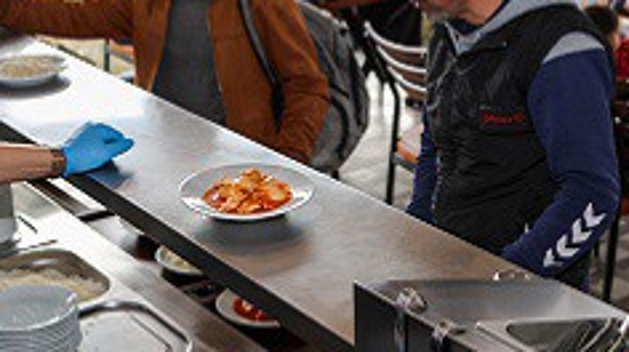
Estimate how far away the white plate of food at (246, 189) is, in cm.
243.0
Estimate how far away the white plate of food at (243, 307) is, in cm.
281.4
